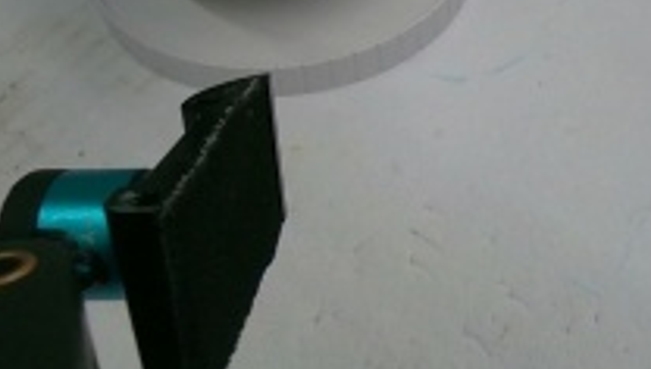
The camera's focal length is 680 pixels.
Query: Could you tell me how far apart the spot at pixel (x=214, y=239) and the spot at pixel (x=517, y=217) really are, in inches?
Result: Somewhere around 6.2 in.
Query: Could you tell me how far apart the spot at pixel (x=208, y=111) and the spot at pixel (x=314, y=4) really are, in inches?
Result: Somewhere around 7.5 in.
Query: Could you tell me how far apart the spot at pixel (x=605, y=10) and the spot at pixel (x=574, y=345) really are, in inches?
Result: Somewhere around 6.0 in.
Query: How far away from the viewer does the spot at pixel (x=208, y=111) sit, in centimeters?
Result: Its depth is about 9.8 cm.
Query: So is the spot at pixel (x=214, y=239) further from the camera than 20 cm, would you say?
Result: No.
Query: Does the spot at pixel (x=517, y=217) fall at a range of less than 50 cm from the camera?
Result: Yes.
